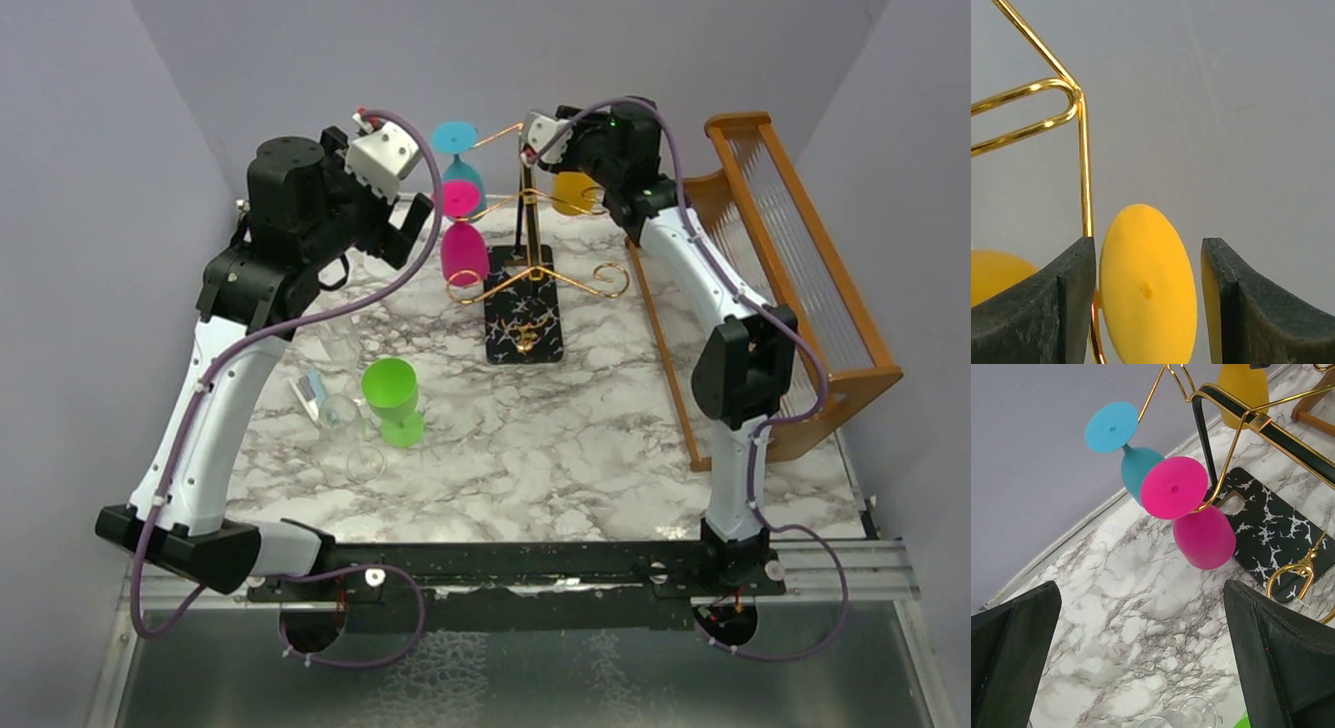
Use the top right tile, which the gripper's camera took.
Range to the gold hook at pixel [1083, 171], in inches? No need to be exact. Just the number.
7
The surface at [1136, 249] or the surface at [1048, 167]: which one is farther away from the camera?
surface at [1048, 167]
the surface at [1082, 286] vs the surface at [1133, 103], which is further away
surface at [1133, 103]
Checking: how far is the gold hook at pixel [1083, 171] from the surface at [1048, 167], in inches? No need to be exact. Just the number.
9
